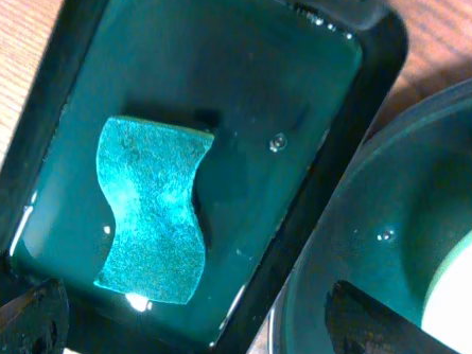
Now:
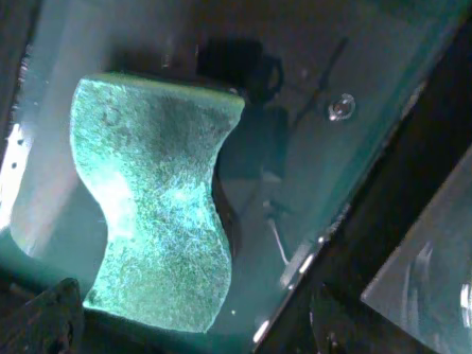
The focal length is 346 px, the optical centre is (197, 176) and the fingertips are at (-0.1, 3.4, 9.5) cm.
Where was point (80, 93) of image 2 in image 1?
[106, 127]
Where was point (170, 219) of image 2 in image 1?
[162, 215]
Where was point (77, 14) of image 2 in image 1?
[105, 76]
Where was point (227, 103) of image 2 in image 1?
[203, 135]
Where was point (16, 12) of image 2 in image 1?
[66, 74]
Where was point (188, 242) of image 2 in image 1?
[174, 233]
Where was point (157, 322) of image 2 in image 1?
[150, 296]
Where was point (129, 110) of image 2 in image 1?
[139, 138]
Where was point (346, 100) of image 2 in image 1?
[281, 137]
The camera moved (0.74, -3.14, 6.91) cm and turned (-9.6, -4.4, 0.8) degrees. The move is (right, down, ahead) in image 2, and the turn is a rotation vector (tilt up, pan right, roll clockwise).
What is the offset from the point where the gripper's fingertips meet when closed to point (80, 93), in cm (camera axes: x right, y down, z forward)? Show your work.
In image 1: (106, 127)
Lens distortion: small
Without the rotation = (106, 127) rotated by (9.6, 4.4, -0.8) degrees = (130, 68)
Parallax in x = 130 - 80 = 50 px
Pixels from centre = 130 - 197 = -67 px
Depth = (focal length · move right - pixels from centre · move ahead) / parallax = (346 · 0.74 - (-67) · 6.91) / 50 = (256.04 - (-462.97)) / 50 = 719.01 / 50 = 14.4 cm
Right of the camera = (x - centre x) · depth / focal length = (80 - 197) · 14.4 / 346 = -4.9 cm
Down from the camera = (y - centre y) · depth / focal length = (93 - 176) · 14.4 / 346 = -3.5 cm
From the fingertips = (right, down, depth) - fingertips = (-4.9, -3.5, 14.4) - (-0.1, 3.4, 9.5) = (-4.8, -6.9, 4.9) cm
Between the fingers? no
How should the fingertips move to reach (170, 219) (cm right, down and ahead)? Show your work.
In image 1: (162, 215)
Lens distortion: small
Without the rotation = (162, 215) rotated by (9.6, 4.4, -0.8) degrees = (189, 157)
Parallax in y = 157 - 219 = -62 px
Pixels from centre = 157 - 176 = -19 px
Depth = (focal length · move down - pixels from centre · move ahead) / parallax = (346 · (-3.14) - (-19) · 6.91) / (-62) = (-1086.44 - (-131.29)) / (-62) = -955.15 / (-62) = 15.4 cm
Right of the camera = (x - centre x) · depth / focal length = (170 - 197) · 15.4 / 346 = -1.2 cm
Down from the camera = (y - centre y) · depth / focal length = (219 - 176) · 15.4 / 346 = 1.9 cm
From the fingertips = (right, down, depth) - fingertips = (-1.2, 1.9, 15.4) - (-0.1, 3.4, 9.5) = (-1.1, -1.5, 5.9) cm
Between the fingers? no
